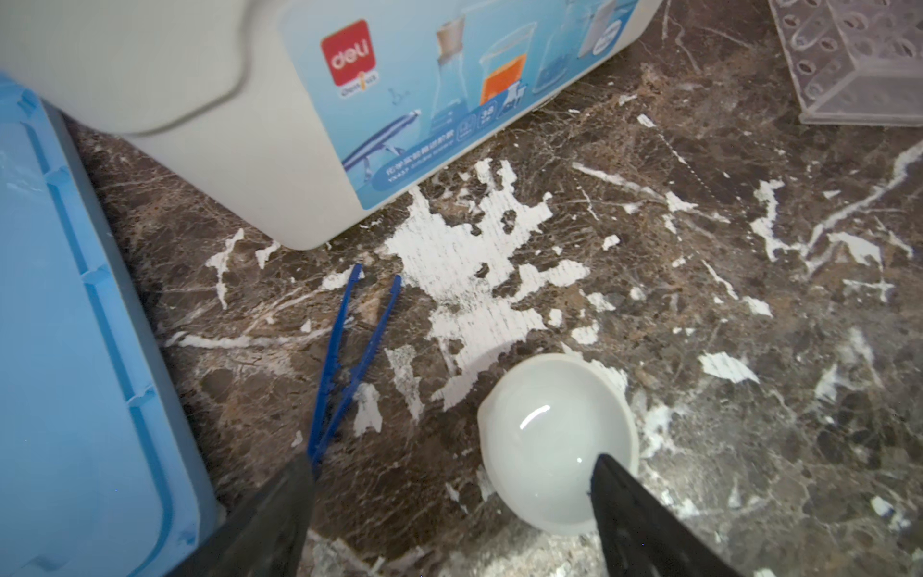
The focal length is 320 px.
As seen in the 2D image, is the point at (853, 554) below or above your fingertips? In the 2D image, the point at (853, 554) is below the fingertips.
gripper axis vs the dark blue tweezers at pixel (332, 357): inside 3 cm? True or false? false
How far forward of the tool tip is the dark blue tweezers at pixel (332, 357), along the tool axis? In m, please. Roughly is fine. Still 0.07 m.
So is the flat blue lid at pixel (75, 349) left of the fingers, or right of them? The answer is left.
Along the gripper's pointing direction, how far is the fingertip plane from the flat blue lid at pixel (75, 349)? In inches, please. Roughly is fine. 3 in along the approach axis.
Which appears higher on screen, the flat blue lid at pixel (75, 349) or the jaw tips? In the frame, the flat blue lid at pixel (75, 349) appears higher than the jaw tips.
